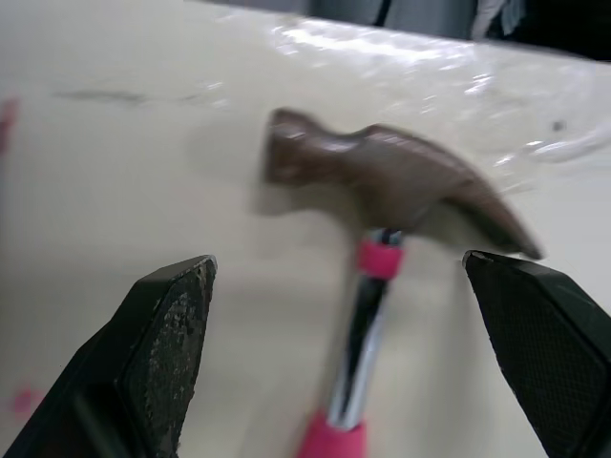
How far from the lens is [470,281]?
10.6 centimetres

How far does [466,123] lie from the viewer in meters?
0.108

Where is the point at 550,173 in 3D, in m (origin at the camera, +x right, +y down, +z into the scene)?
(0.072, -0.018, 0.110)

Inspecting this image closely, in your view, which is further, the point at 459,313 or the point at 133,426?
the point at 459,313

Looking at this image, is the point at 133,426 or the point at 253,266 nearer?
the point at 133,426

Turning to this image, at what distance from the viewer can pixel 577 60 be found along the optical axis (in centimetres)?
11.4

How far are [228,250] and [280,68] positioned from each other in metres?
0.053

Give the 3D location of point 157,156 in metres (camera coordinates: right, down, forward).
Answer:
(-0.041, -0.021, 0.103)

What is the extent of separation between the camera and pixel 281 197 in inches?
4.13

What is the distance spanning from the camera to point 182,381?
0.076 m

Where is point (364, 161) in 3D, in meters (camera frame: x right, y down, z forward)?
(0.014, -0.018, 0.093)

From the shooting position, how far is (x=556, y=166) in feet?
0.360

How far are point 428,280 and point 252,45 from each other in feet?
0.272

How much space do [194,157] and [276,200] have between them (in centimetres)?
2.6

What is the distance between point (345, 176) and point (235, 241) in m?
0.035

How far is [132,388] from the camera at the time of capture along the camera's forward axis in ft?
0.190

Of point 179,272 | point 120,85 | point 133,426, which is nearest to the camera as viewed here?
point 133,426

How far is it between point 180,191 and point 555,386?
0.097 metres

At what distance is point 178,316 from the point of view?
75mm

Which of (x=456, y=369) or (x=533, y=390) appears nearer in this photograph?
(x=533, y=390)

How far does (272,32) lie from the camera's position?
10.5cm

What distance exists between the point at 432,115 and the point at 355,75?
0.082ft

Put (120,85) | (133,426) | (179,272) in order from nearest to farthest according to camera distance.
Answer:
1. (133,426)
2. (179,272)
3. (120,85)
